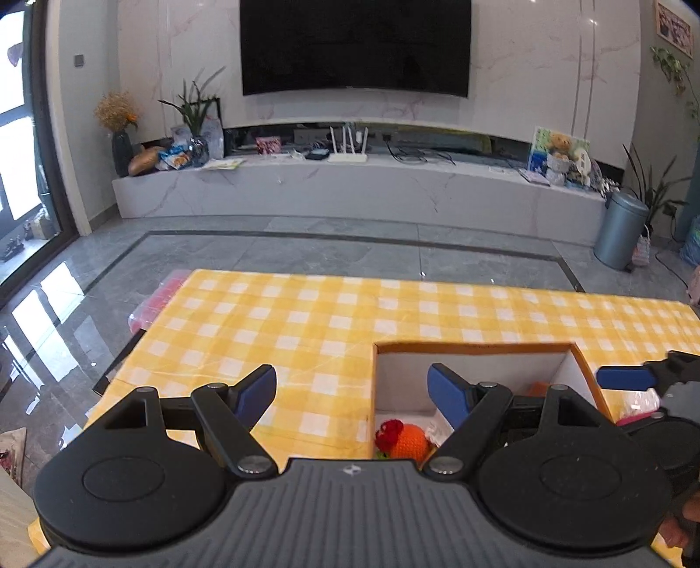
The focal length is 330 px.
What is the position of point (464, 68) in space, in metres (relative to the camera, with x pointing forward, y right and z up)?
(1.322, 0.573, 1.144)

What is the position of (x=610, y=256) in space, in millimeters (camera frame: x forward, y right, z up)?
(1429, 1463, 200)

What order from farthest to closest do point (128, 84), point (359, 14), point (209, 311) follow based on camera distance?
point (128, 84), point (359, 14), point (209, 311)

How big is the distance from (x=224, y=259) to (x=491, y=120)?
5.295 feet

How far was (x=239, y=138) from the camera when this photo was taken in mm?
1822

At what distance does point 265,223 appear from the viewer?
174.4 centimetres

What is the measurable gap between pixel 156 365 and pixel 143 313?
0.570m

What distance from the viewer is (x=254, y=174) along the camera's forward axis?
5.506ft

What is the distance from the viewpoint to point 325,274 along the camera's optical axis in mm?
1353

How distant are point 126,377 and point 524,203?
6.008 feet

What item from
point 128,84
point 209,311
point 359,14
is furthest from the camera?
point 128,84

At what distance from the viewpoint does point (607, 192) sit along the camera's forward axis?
1.405 m

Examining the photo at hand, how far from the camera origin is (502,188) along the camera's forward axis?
1.542 metres

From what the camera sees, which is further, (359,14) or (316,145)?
(316,145)

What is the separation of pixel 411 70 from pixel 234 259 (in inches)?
51.30

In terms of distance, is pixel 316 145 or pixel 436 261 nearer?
pixel 436 261

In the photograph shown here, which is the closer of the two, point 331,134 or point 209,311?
point 209,311

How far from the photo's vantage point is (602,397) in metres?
0.225

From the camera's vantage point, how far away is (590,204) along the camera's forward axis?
57.93 inches

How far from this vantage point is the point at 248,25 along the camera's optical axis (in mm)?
1273

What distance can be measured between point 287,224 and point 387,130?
776 millimetres

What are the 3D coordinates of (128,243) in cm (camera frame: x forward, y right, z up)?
(164.5, -136.7, 29.4)

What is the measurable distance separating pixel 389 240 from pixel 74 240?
2243 mm
